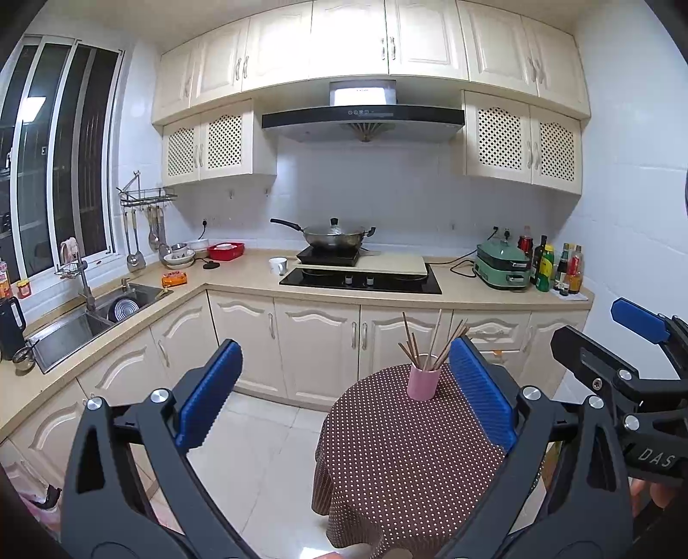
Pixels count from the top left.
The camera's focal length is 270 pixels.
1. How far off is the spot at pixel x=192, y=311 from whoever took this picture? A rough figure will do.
The spot at pixel x=192, y=311 sits about 112cm away.
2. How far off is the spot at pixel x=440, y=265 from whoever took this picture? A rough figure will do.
The spot at pixel x=440, y=265 sits about 149cm away.
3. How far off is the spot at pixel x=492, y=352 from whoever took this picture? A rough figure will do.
The spot at pixel x=492, y=352 sits about 106cm away.
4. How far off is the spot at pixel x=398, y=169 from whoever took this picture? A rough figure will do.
The spot at pixel x=398, y=169 sits about 145cm away.
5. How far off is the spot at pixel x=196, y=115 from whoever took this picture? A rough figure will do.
The spot at pixel x=196, y=115 sits about 124cm away.
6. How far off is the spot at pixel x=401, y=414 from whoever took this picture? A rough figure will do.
The spot at pixel x=401, y=414 sits about 58cm away.
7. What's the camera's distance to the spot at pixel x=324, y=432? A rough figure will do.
About 53cm from the camera.
